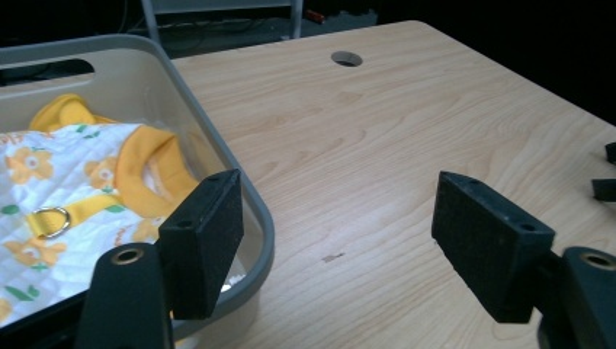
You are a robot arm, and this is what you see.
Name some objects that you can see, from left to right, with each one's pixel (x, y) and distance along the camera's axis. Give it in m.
yellow floral pet harness: [77, 185]; 0.230 m
gray plastic bin: [132, 79]; 0.298 m

